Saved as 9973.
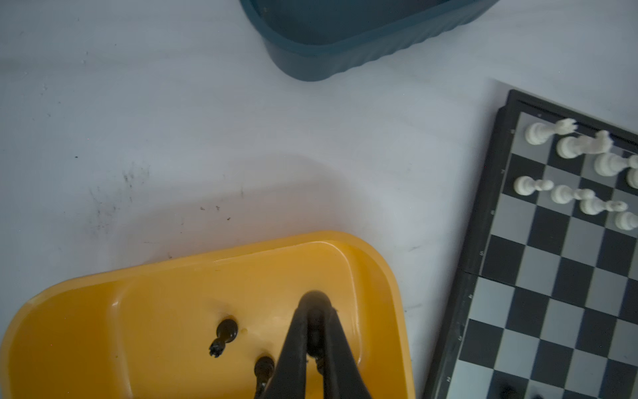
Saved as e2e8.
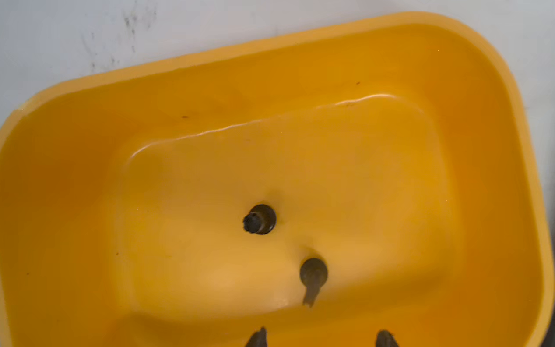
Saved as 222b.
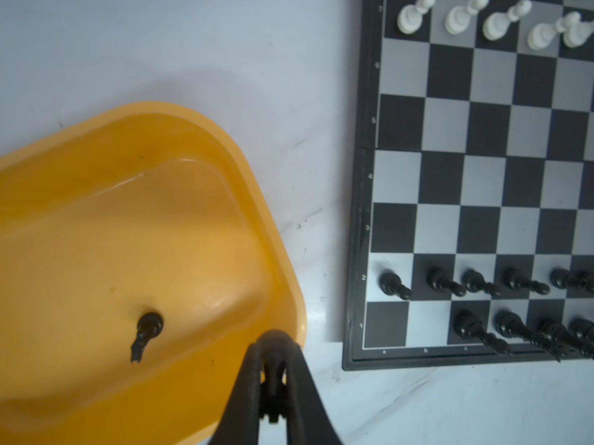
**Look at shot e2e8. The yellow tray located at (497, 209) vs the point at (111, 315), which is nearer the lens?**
yellow tray located at (497, 209)

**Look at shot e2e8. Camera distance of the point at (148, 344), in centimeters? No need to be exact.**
20

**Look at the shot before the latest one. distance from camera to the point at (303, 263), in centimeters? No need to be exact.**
19

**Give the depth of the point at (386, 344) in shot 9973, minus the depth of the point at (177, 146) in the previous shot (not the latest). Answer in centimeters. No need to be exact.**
-3

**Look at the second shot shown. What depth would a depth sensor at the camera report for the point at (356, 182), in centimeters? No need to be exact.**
19

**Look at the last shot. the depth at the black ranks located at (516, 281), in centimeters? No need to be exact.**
21

